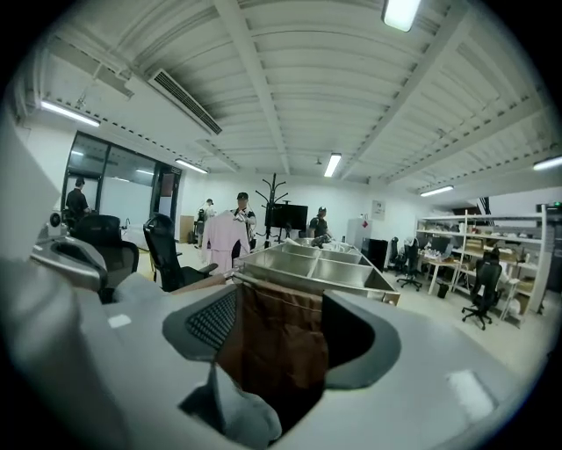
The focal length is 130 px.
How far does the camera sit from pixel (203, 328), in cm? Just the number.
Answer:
7.1
